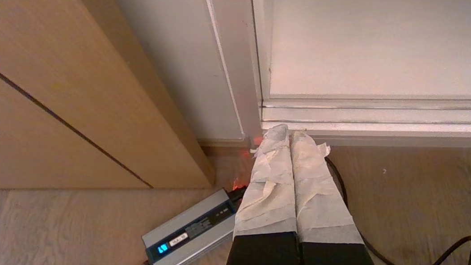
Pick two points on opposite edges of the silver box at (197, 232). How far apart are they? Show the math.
True size ≈ 9.6 cm
Edges: (184, 211), (208, 250)
Size in the image = √((208 − 184)² + (250 − 211)²) = 46 px
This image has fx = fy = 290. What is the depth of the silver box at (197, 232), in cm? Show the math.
Distance = focal length × true size ÷ size in the image = 290 × 9.6 ÷ 46 = 60.5 cm
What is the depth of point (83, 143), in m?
0.457
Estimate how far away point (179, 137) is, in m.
0.445
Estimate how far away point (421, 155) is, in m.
0.712
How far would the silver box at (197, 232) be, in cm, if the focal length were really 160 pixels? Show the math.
Distance = focal length × true size ÷ size in the image = 160 × 9.6 ÷ 46 = 33.4 cm
